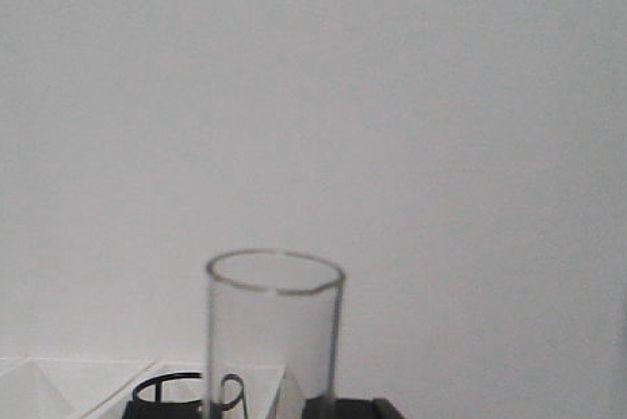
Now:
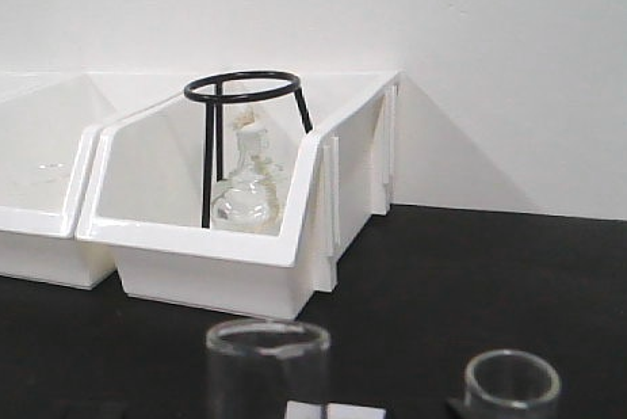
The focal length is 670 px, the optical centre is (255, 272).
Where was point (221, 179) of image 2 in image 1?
out of view
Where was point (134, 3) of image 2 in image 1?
[81, 307]
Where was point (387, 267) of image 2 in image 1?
out of view
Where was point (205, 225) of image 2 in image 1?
out of view
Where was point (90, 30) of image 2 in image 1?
[39, 326]
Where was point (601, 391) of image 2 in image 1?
out of view
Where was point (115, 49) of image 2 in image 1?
[61, 341]
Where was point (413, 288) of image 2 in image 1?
out of view
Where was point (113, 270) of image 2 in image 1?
out of view
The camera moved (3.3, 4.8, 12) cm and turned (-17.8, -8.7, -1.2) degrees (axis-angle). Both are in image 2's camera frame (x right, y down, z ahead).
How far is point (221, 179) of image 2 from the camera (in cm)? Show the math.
Same point in image 1: out of view, so can't triangulate
Depth by eye ≈ 48.0 cm
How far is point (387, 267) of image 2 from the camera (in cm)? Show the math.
Same point in image 1: out of view, so can't triangulate
Depth by eye ≈ 47.2 cm
